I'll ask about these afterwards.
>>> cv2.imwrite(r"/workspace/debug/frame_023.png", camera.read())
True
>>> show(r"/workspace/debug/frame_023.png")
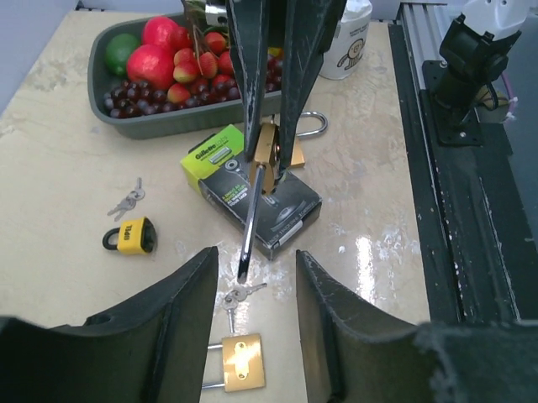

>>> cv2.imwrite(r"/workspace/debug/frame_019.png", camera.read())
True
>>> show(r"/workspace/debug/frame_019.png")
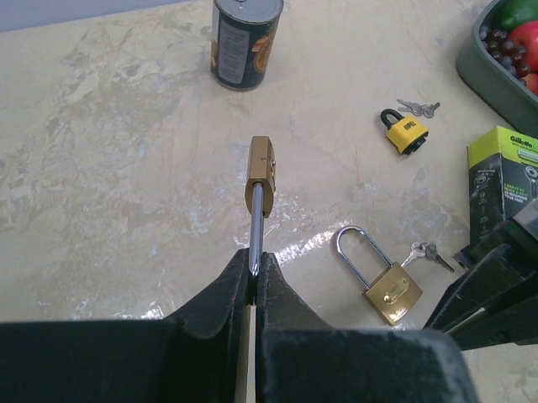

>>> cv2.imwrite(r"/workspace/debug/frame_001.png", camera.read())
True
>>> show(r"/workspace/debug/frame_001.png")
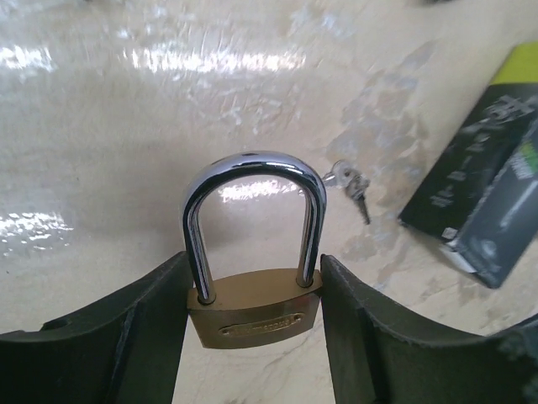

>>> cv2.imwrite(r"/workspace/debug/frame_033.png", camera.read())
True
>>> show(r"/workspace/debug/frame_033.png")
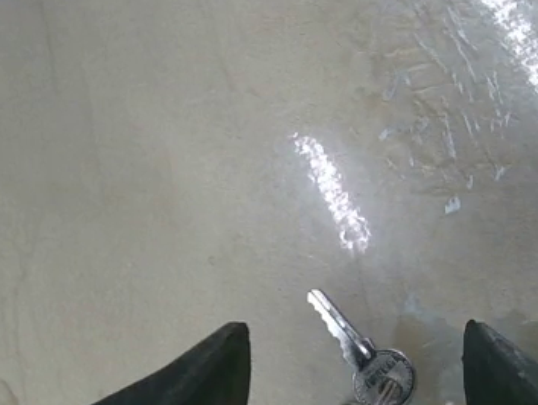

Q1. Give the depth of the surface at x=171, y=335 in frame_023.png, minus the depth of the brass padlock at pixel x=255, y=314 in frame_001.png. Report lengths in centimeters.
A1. -5.3 centimetres

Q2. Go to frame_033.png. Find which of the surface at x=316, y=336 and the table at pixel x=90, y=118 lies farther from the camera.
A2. The table at pixel x=90, y=118

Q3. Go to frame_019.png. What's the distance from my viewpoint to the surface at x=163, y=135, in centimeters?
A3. 38.4 centimetres

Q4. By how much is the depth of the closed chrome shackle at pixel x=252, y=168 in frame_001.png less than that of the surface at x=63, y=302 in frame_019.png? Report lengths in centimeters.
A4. 21.3 centimetres

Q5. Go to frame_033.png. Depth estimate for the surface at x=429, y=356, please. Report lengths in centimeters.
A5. 16.8 centimetres

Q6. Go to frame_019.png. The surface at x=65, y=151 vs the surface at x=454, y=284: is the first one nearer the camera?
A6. Nope

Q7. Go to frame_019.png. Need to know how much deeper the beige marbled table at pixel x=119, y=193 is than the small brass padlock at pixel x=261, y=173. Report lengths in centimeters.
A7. 20.9 centimetres

